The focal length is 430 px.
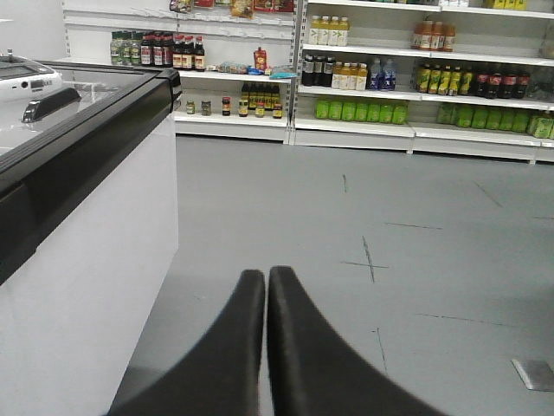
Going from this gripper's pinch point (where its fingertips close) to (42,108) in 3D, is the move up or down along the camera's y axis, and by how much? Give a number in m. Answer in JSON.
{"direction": "up", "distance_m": 0.156}

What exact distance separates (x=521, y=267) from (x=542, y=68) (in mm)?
2096

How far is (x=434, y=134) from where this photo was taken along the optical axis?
3.194 m

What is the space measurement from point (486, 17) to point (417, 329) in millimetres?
2692

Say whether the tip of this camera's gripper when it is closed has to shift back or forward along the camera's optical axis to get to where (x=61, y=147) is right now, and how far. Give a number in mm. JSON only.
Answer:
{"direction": "forward", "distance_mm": 382}

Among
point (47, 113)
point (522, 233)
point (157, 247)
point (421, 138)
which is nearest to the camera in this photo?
point (47, 113)

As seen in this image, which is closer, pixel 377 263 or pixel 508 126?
pixel 377 263

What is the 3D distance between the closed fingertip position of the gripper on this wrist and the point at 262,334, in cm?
2.4

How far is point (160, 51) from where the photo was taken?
319.3cm

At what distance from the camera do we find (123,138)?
2.301 feet

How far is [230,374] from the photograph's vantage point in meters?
0.070

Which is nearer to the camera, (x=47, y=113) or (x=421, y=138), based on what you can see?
(x=47, y=113)

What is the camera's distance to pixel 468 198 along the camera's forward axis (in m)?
2.523

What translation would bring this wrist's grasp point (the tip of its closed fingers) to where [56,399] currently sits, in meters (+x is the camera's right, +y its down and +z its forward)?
(-0.268, 0.237, 0.428)

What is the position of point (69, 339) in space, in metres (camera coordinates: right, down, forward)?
(-0.266, 0.202, 0.581)

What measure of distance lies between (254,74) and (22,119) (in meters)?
2.641

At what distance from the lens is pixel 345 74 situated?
3114 millimetres

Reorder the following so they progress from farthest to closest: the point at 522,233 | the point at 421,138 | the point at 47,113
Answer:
the point at 421,138 → the point at 522,233 → the point at 47,113

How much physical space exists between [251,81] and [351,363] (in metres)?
3.469

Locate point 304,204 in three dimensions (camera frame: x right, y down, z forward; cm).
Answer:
(20.3, 8.4, 231.7)

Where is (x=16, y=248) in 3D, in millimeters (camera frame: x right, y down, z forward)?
(-238, 56, 410)

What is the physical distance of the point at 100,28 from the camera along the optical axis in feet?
11.116

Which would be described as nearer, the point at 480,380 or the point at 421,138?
the point at 480,380

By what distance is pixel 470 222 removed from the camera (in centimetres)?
225.6

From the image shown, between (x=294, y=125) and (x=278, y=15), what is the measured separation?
852mm

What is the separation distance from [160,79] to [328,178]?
184.7 cm

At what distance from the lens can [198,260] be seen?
1.779m
